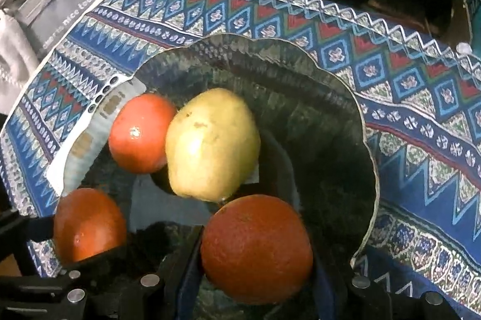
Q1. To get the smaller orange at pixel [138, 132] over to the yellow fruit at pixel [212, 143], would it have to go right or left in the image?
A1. right

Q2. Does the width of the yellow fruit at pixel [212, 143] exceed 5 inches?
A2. no

